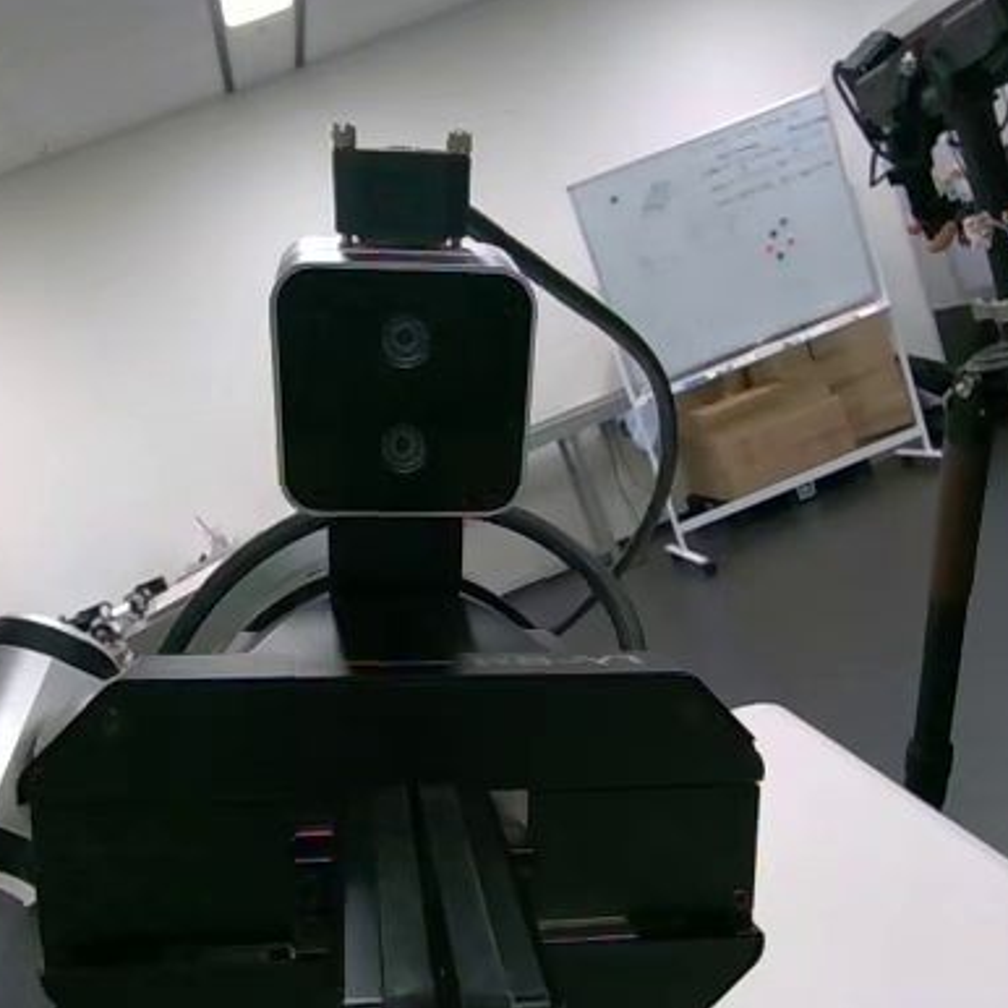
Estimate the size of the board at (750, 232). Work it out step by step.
Physical size ≈ 112.0 cm
Endpoints: (604, 290), (853, 193)
Size in the image = √((853 − 604)² + (290 − 193)²) = 267 px
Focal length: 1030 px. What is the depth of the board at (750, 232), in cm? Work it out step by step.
Depth = focal length × physical size ÷ size in the image = 1030 × 112.0 ÷ 267 = 432.1 cm
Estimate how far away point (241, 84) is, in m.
4.483
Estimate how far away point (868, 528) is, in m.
4.077
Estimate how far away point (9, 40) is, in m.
3.547
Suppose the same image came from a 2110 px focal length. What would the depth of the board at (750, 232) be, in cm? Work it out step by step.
Depth = focal length × physical size ÷ size in the image = 2110 × 112.0 ÷ 267 = 885.1 cm
